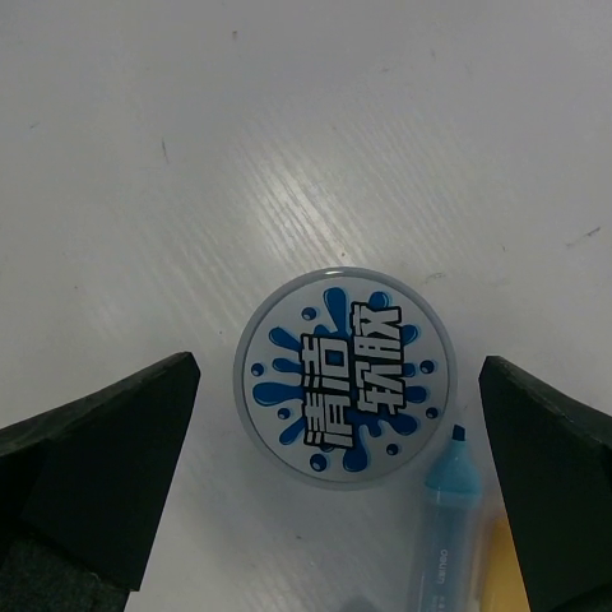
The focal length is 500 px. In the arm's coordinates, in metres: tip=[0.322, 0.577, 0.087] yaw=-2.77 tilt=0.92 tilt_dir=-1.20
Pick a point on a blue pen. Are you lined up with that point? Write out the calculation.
Blue pen: at (441, 570)
Spot straight below the gripper: (335, 366)
Error right in the image ≈ 0.040 m
Error up in the image ≈ -0.083 m
Image right, in the arm's axes = (cos(yaw), sin(yaw)) = (cos(-2.77), sin(-2.77)) = (-0.932, -0.363)
Image up, in the arm's axes = (-sin(yaw), cos(yaw)) = (0.363, -0.932)
Move = error right × image right + error up × image up = 0.040 × (-0.932, -0.363) + (-0.083) × (0.363, -0.932) = (-0.067, 0.063) m
Target = tip + move = (0.322, 0.577) + (-0.067, 0.063) = (0.255, 0.640) m
Length of the move = √((-0.067)² + 0.063²) = 0.092 m
Lined up (within 0.02 m)? 0.092 ≥ 0.02, so no
